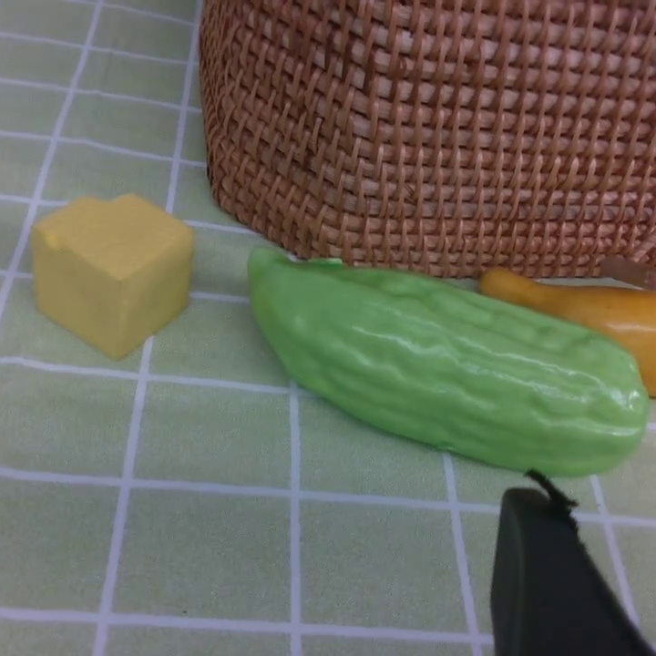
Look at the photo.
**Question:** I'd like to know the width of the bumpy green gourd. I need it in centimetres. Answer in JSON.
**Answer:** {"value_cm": 4.8}

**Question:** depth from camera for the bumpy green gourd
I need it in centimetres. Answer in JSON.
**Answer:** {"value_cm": 23.1}

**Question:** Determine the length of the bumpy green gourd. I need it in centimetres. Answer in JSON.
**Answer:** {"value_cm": 12.3}

